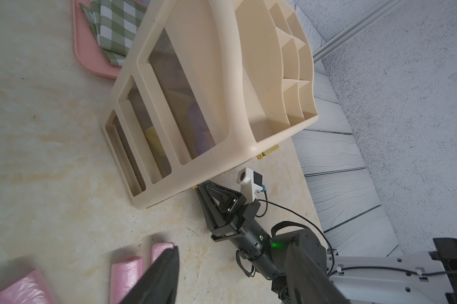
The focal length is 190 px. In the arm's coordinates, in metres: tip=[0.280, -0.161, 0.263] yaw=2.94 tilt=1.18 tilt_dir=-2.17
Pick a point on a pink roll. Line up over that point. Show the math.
Pink roll: pixel (29, 290)
Where the gripper would land: (101, 262)
Error right in the picture ≈ -0.064 m
Error up in the picture ≈ -0.023 m
Picture right, in the arm's axes = (cos(yaw), sin(yaw)) = (cos(2.94), sin(2.94)) = (-0.980, 0.200)
Picture up, in the arm's axes = (-sin(yaw), cos(yaw)) = (-0.200, -0.980)
Move = error right × picture right + error up × picture up = -0.064 × (-0.980, 0.200) + (-0.023) × (-0.200, -0.980) = (0.067, 0.010) m
New position = tip + move = (0.280, -0.161) + (0.067, 0.010) = (0.347, -0.151) m
Distance to move = √(0.067² + 0.010²) = 0.068 m
Lined up before the move (within 0.02 m)? 0.068 ≥ 0.02, so no
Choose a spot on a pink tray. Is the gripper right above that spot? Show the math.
Pink tray: pixel (90, 56)
Where the gripper would land: (101, 262)
Error right in the picture ≈ -0.110 m
Error up in the picture ≈ 0.291 m
Picture right, in the arm's axes = (cos(yaw), sin(yaw)) = (cos(2.94), sin(2.94)) = (-0.980, 0.200)
Picture up, in the arm's axes = (-sin(yaw), cos(yaw)) = (-0.200, -0.980)
Move = error right × picture right + error up × picture up = -0.110 × (-0.980, 0.200) + 0.291 × (-0.200, -0.980) = (0.050, -0.307) m
New position = tip + move = (0.280, -0.161) + (0.050, -0.307) = (0.330, -0.468) m
Distance to move = √(0.050² + (-0.307)²) = 0.311 m
Lined up (within 0.02 m)? 0.311 ≥ 0.02, so no
